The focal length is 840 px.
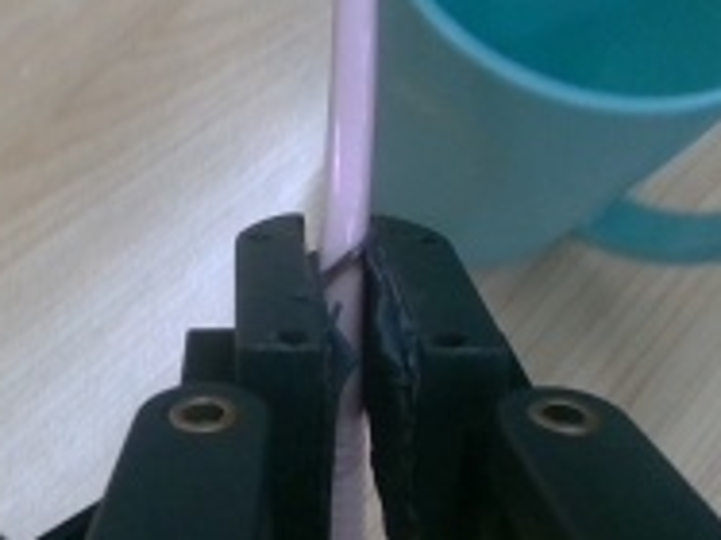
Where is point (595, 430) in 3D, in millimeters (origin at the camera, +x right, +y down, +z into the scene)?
(21, 14, 77)

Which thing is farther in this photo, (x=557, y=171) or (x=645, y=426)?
(x=645, y=426)

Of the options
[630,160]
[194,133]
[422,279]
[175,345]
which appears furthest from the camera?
[194,133]

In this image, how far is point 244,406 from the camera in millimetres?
76

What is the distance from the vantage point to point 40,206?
23.3 centimetres

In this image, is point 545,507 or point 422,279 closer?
point 545,507

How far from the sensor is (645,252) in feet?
0.731

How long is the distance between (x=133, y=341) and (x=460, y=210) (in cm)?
9.5

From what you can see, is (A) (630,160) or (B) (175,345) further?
(B) (175,345)

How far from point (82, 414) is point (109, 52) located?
0.367 ft

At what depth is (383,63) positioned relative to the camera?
0.170 meters

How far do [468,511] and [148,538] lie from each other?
3.8cm

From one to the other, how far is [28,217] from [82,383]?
0.051m

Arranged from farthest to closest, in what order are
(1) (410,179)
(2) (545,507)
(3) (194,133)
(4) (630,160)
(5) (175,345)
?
(3) (194,133) > (5) (175,345) > (1) (410,179) > (4) (630,160) > (2) (545,507)

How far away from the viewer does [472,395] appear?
0.084m

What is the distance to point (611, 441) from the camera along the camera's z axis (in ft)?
0.246

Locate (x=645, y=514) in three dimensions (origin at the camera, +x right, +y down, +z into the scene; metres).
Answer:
(0.022, 0.019, 0.066)

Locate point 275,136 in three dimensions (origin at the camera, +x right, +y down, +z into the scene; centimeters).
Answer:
(-2.6, -4.0, 25.1)

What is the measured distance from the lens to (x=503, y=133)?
0.160m

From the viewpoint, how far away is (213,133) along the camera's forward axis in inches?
9.79

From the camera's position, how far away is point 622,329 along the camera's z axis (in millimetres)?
247

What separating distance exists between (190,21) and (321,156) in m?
0.061
